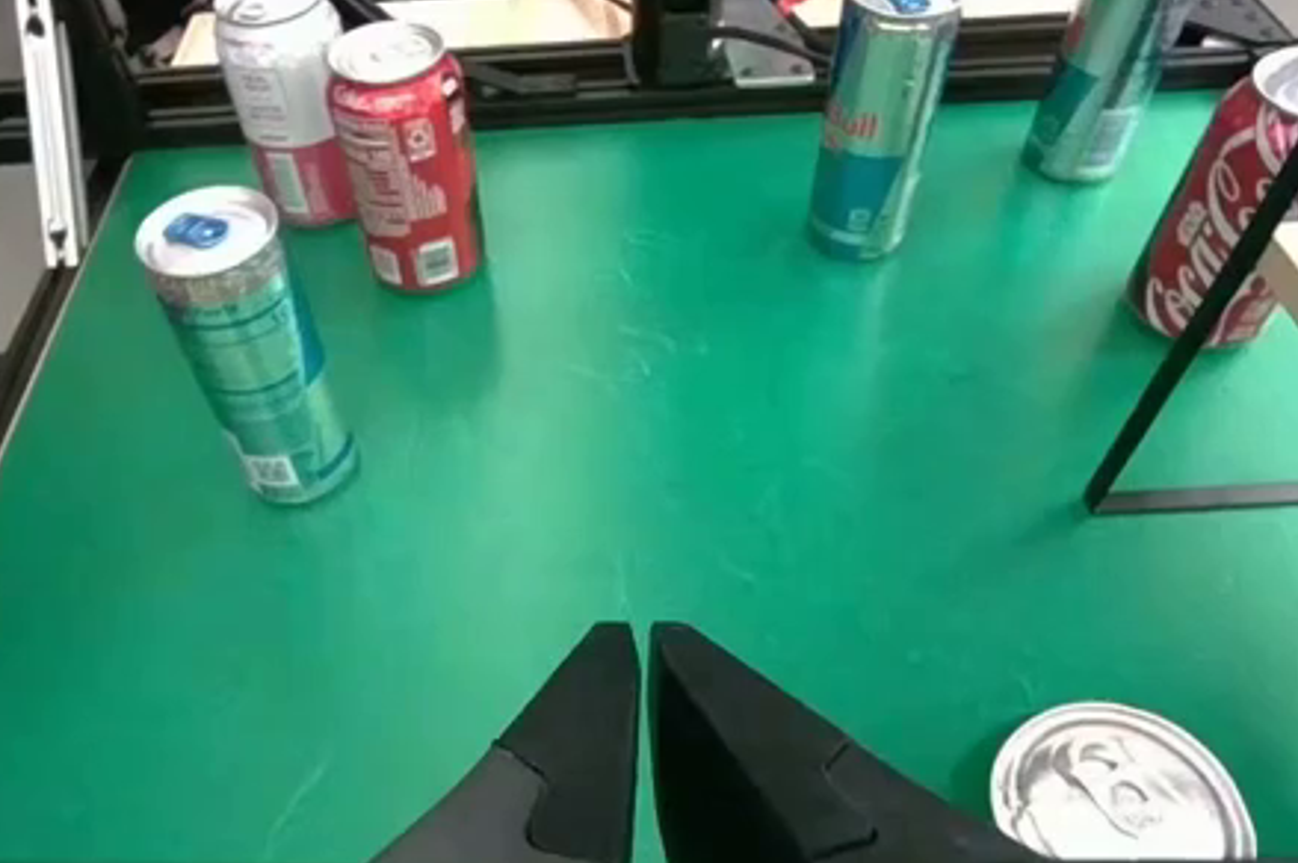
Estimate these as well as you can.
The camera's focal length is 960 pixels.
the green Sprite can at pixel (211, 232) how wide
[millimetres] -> 48
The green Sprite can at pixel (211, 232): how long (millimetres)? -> 138
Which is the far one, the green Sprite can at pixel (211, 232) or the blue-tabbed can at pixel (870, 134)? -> blue-tabbed can
